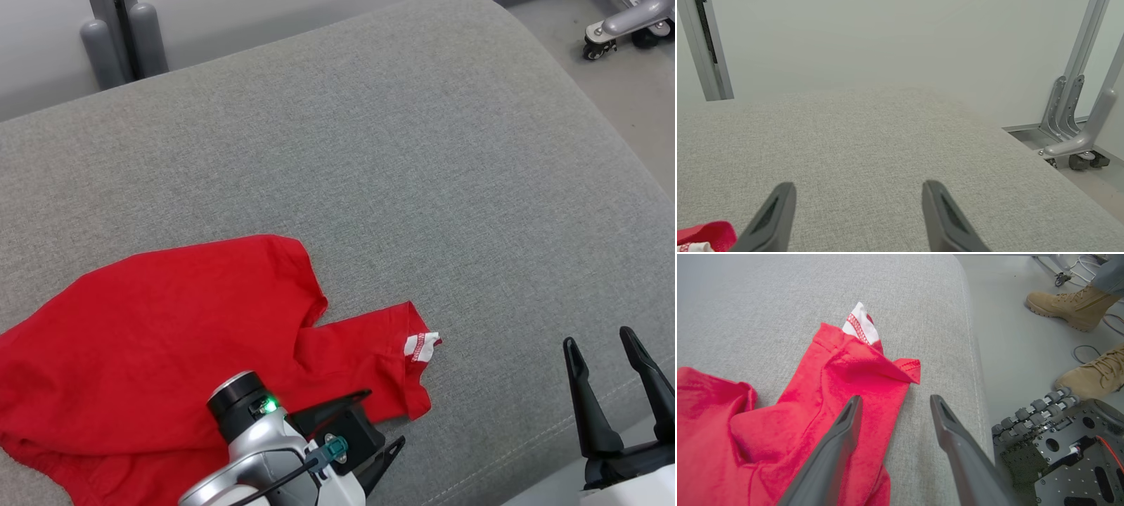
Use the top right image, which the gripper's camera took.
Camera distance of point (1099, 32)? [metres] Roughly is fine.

0.95m

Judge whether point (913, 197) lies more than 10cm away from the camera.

yes

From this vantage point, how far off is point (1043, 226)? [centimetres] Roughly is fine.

27cm

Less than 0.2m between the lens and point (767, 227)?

yes

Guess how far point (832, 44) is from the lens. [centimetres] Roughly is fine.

63cm

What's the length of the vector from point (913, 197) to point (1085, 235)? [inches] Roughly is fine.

6in

